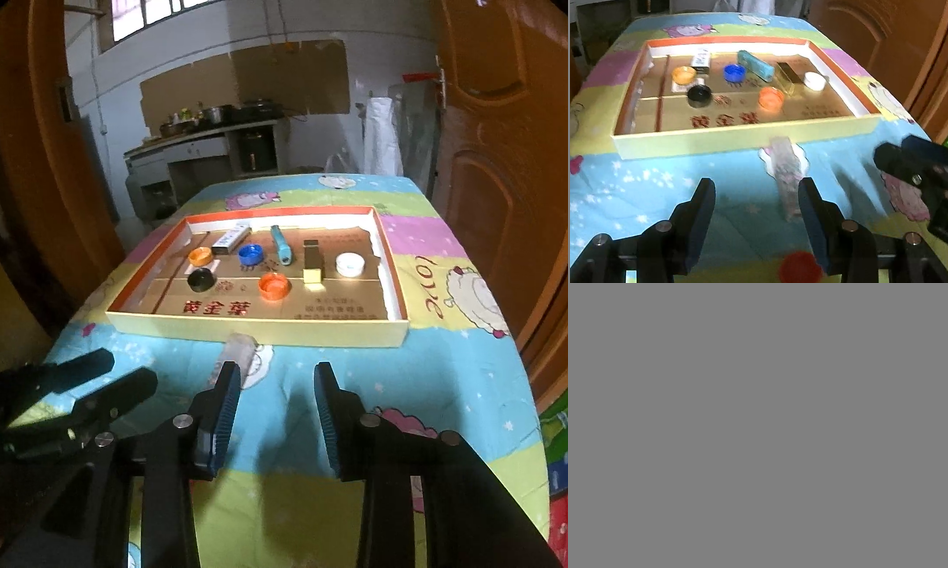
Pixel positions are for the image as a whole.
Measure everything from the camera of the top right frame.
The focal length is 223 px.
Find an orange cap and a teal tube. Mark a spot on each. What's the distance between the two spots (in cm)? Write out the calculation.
Orange cap: pixel (770, 97), depth ≈ 27.4 cm
Teal tube: pixel (756, 65), depth ≈ 30.9 cm
Offset in the image plane ≈ 5.4 cm
Depth offset = 30.9 - 27.4 = 3.5 cm
Total distance = √(offset in the image plane² + depth offset²) = √(5.4² + 3.5²) = 6.4 cm
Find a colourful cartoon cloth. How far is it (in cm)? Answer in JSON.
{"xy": [652, 198], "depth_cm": 16.5}
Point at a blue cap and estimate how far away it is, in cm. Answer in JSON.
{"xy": [734, 73], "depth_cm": 29.3}
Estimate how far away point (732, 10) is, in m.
1.411
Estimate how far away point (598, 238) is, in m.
0.062
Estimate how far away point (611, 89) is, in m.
0.263
